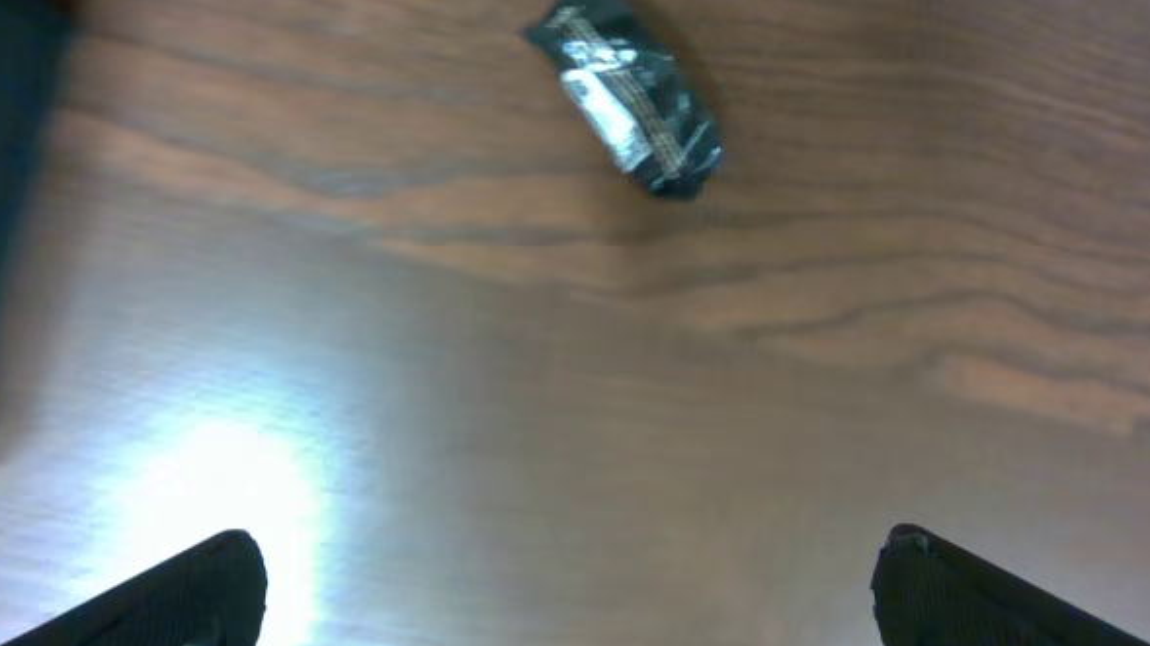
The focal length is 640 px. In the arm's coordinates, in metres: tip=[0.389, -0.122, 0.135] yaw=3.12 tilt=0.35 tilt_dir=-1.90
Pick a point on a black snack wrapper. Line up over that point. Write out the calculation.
Black snack wrapper: at (623, 82)
Where the gripper would land: (522, 400)
Gap right in the picture ~ 0.033 m
Gap up in the picture ~ 0.111 m
Picture right, in the arm's axes = (cos(yaw), sin(yaw)) = (cos(3.12), sin(3.12)) = (-1.000, 0.022)
Picture up, in the arm's axes = (-sin(yaw), cos(yaw)) = (-0.022, -1.000)
Move = gap right * picture right + gap up * picture up = 0.033 * (-1.000, 0.022) + 0.111 * (-0.022, -1.000) = (-0.035, -0.110) m
Target = tip + move = (0.389, -0.122) + (-0.035, -0.110) = (0.354, -0.232) m
Length of the move = sqrt((-0.035)**2 + (-0.110)**2) = 0.115 m
Lined up already (within 0.02 m)? 0.115 >= 0.02, so no
